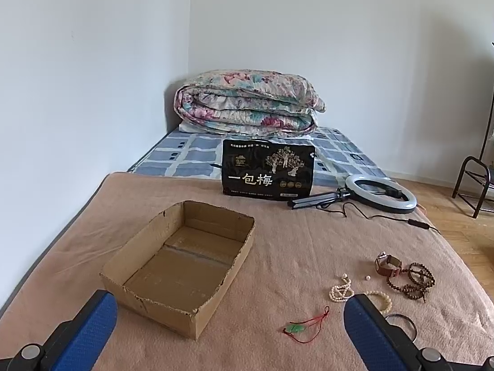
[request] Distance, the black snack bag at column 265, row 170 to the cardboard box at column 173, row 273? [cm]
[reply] 36.9 cm
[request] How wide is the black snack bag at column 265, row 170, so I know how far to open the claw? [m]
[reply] 0.147 m
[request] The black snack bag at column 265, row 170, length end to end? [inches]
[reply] 9.3 in
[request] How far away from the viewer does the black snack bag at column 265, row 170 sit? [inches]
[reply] 27.4 in
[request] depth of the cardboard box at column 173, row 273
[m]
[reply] 0.465 m
